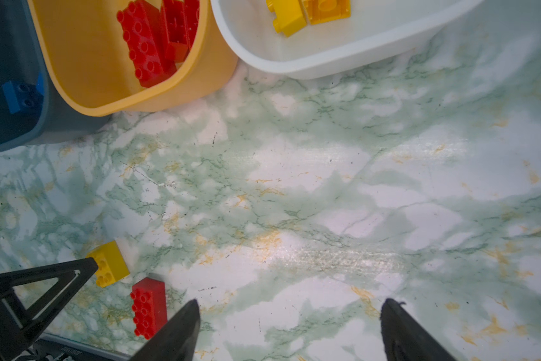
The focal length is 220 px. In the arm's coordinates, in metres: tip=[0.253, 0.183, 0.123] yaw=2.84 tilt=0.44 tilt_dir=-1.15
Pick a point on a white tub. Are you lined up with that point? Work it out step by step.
White tub: pixel (359, 49)
Going straight down, the gripper lands at: (321, 230)
Error right in the image ≈ 0.027 m
Error up in the image ≈ 0.114 m
Image right, in the arm's axes = (cos(yaw), sin(yaw)) = (cos(2.84), sin(2.84)) = (-0.955, 0.297)
Image up, in the arm's axes = (-sin(yaw), cos(yaw)) = (-0.297, -0.955)
Move = error right × image right + error up × image up = 0.027 × (-0.955, 0.297) + 0.114 × (-0.297, -0.955) = (-0.060, -0.101) m
New position = tip + move = (0.253, 0.183) + (-0.060, -0.101) = (0.193, 0.082) m
Distance to move = √((-0.060)² + (-0.101)²) = 0.117 m
Lined up (within 0.02 m)? 0.117 ≥ 0.02, so no
